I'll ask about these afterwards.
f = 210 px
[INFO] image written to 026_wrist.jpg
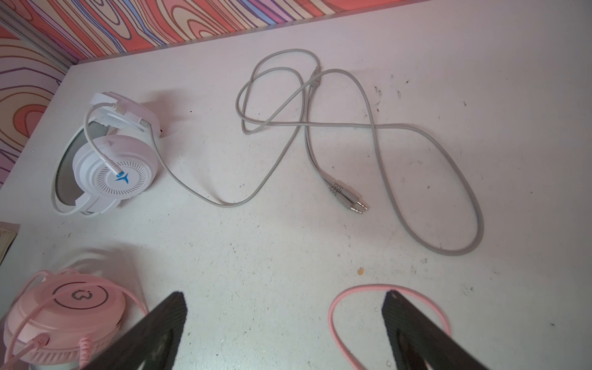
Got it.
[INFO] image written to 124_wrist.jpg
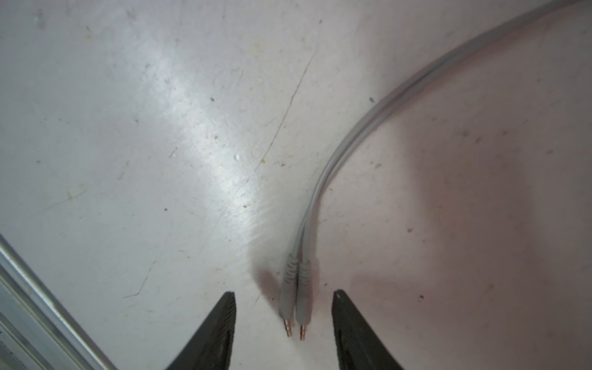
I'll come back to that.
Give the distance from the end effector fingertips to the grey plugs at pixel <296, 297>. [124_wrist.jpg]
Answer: Something like 2.1 cm.
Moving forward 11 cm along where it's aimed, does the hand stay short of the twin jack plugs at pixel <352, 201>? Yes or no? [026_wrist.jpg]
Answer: Yes
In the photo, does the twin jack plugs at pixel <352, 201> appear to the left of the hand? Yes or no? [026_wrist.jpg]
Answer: No
